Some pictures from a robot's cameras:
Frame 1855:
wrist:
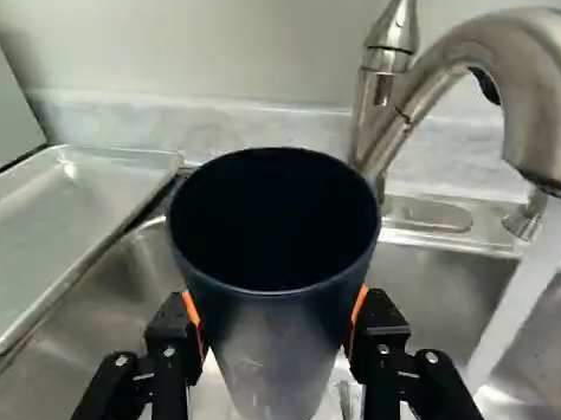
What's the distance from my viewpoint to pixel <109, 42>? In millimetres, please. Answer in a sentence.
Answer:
It's roughly 399mm from the lens.
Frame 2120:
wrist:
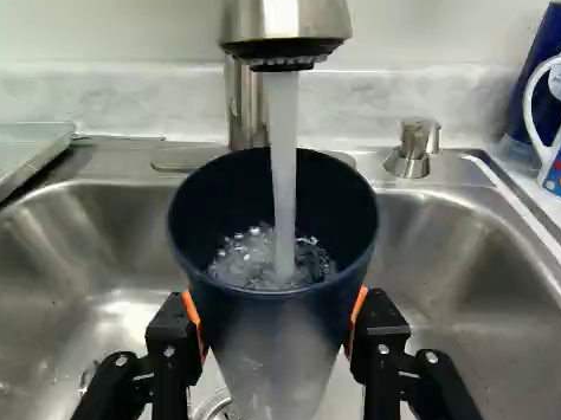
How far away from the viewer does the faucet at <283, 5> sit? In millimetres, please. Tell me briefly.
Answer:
Close to 94mm.
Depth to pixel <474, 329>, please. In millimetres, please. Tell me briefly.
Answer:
311mm or so.
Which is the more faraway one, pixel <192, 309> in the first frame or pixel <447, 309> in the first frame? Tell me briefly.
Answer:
Farther: pixel <447, 309> in the first frame
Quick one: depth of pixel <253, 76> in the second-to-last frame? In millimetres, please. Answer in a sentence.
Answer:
I'd estimate 395mm.
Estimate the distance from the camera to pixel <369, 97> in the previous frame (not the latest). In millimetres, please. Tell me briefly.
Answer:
About 269mm from the camera.
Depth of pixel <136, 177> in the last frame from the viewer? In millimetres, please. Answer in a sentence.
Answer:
I'd estimate 346mm.
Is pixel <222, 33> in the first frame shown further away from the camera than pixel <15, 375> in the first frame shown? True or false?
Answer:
True
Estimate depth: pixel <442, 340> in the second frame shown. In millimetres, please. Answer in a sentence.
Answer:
Pixel <442, 340> in the second frame shown sits about 358mm away.
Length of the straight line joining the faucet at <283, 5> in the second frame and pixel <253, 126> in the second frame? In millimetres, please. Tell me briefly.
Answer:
Approximately 219mm.
